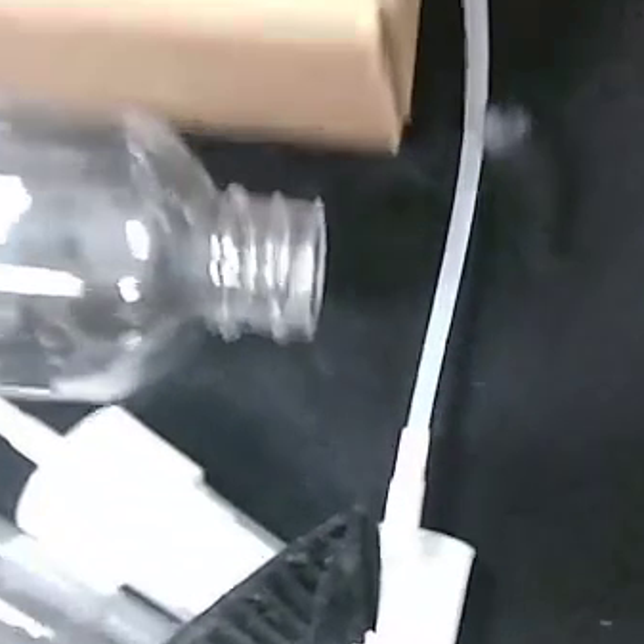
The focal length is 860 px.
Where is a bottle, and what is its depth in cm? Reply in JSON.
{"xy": [62, 249], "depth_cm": 10.5}
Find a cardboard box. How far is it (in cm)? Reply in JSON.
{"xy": [266, 58], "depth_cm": 9.2}
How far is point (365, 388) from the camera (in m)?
0.135
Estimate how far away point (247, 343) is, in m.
0.134
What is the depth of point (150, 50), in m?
0.093
